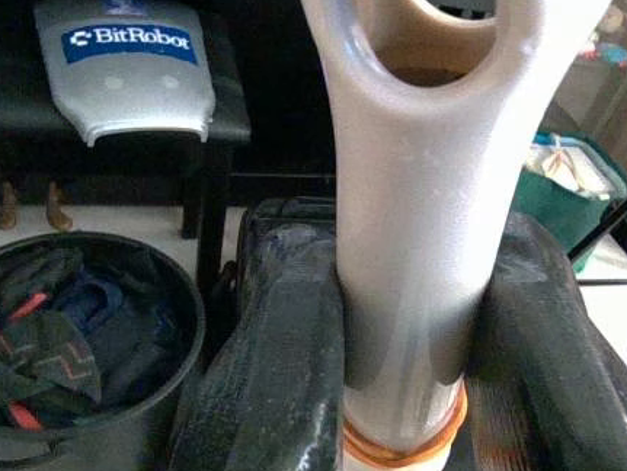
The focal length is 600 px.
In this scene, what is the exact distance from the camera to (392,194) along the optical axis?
67 millimetres

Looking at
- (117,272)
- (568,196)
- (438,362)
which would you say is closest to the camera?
(438,362)

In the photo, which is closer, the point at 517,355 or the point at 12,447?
the point at 517,355

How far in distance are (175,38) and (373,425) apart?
68.7 cm

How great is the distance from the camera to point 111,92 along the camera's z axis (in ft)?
2.083

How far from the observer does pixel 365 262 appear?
76 millimetres

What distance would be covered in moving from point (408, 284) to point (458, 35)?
3.0cm

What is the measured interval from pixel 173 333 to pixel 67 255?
0.160m

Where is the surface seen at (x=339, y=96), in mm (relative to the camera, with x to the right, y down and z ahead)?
(3, -15, 64)

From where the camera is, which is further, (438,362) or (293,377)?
(438,362)

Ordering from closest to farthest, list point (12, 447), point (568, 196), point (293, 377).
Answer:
point (293, 377), point (12, 447), point (568, 196)

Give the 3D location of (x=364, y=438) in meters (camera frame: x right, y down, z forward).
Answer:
(0.009, 0.035, 0.104)

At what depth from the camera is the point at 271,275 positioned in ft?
0.274

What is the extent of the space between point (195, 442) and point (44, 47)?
72.1cm

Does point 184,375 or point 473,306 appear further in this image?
point 184,375

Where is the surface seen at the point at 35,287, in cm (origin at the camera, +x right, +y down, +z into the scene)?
(-31.1, 5.8, 69.4)

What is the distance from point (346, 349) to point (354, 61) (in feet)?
0.151

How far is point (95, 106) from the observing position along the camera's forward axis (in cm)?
62.7

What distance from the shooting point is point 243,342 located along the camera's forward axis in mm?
72

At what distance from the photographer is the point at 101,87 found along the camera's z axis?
2.091 feet

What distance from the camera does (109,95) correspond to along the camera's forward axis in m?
0.634

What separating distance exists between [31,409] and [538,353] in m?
0.663

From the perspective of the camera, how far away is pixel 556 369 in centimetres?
6.2
